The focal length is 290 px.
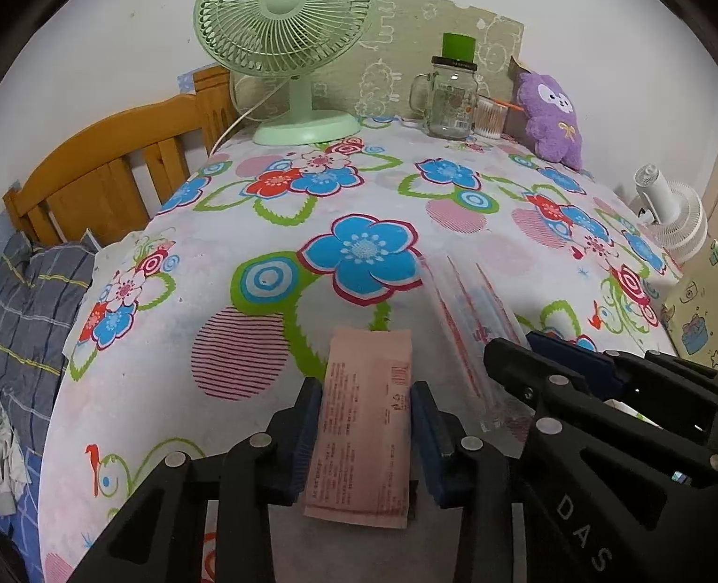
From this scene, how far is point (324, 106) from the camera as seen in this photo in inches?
18.75

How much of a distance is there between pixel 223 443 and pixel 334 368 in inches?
2.43

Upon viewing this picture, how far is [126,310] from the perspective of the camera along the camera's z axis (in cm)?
15.5

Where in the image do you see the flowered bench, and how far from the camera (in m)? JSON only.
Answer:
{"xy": [364, 254], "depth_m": 0.191}

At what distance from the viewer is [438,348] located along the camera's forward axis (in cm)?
14.1

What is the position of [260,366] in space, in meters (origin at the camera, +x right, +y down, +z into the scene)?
(-0.049, 0.036, 0.133)

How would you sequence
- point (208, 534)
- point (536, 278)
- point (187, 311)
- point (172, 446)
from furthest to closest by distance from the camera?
point (536, 278) > point (187, 311) > point (172, 446) > point (208, 534)

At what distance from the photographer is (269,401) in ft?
0.395

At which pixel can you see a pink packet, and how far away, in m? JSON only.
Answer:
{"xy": [363, 422], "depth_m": 0.104}

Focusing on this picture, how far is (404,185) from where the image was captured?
26.7 cm

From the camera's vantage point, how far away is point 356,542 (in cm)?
7.9

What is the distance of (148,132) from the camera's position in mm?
410

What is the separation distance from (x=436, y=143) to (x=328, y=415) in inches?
15.93

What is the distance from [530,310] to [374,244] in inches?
4.45

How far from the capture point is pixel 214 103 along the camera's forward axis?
0.400 meters

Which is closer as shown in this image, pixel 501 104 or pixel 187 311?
pixel 187 311

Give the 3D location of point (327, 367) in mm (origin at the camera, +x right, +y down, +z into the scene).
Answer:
(-14, 33, 123)

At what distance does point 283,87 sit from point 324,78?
0.079 meters

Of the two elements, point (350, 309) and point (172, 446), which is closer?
point (172, 446)
